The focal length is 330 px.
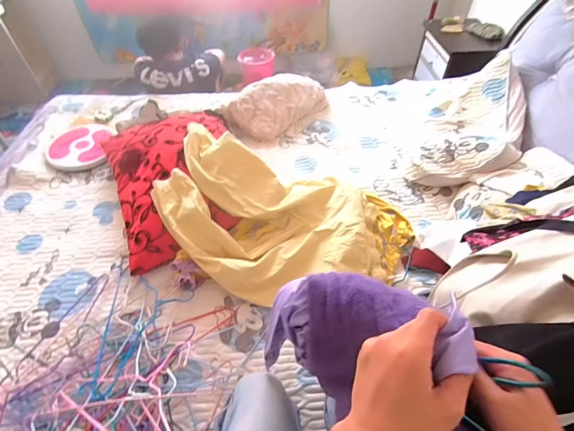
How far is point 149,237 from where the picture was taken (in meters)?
0.93

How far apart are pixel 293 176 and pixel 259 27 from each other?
1.61 metres

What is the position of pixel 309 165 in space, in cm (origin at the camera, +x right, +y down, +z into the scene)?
(8.7, -19.0, 125.2)

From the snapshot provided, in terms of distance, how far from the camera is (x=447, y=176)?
1097mm

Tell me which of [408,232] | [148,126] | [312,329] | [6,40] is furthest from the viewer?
[6,40]

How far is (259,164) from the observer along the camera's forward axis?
102.2cm

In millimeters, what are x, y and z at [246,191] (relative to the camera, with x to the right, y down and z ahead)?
(-121, -72, 986)

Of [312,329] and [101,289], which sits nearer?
[312,329]

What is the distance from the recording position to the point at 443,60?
6.257 feet

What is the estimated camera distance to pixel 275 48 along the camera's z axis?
2405mm

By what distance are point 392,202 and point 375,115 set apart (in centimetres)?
47.8

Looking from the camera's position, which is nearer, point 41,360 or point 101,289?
point 41,360

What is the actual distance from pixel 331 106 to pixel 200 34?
4.277ft

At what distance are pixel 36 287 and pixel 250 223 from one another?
61.0cm

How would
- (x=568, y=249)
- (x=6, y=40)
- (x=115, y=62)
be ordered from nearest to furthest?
(x=568, y=249)
(x=6, y=40)
(x=115, y=62)

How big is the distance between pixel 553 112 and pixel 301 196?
913mm

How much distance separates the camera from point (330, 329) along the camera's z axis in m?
0.38

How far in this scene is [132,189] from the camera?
1.00 metres

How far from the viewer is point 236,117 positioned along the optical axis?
1.32 meters

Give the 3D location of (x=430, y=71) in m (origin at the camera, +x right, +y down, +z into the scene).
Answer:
(0.896, -0.903, 2.057)

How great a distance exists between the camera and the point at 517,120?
116.4cm

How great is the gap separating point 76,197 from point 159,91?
0.69 metres
